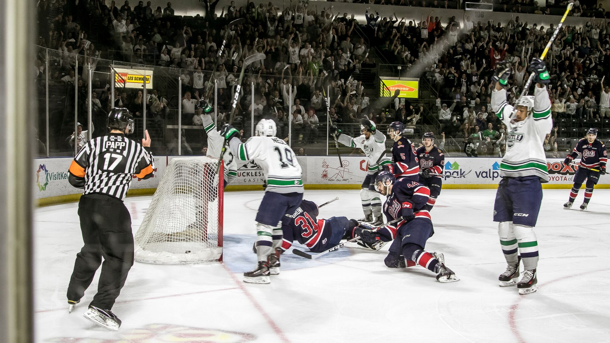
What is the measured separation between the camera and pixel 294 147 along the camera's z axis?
34.9 ft

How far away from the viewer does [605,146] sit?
12.1m

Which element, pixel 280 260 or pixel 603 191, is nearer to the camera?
pixel 280 260

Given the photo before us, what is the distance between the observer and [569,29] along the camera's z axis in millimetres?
15961

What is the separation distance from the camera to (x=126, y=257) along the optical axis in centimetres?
287

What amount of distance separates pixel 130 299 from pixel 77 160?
100 centimetres

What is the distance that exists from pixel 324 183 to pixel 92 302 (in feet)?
27.6

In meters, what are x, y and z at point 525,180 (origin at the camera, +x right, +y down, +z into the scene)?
(1.53, 0.06, 3.62)

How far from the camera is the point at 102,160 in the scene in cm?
285

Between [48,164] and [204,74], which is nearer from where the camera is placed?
[48,164]

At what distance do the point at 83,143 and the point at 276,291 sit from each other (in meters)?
5.76

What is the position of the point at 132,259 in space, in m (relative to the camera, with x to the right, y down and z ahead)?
(-0.98, 0.50, 2.95)

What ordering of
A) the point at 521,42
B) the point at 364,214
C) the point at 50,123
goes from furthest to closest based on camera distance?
the point at 521,42
the point at 364,214
the point at 50,123

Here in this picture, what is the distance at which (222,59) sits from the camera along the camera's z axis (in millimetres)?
11352

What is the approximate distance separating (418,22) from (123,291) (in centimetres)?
1420

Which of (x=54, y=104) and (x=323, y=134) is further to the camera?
(x=323, y=134)

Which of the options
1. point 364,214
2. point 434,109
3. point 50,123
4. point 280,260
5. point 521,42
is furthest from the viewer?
point 521,42

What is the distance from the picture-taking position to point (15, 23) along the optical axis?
44 centimetres

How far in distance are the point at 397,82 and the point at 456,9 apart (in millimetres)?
4335

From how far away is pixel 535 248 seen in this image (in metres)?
3.56

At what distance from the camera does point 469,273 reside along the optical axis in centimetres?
420

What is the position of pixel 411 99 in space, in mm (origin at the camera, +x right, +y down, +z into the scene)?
(2509, -1683, 12227)

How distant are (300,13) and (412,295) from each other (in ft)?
37.2
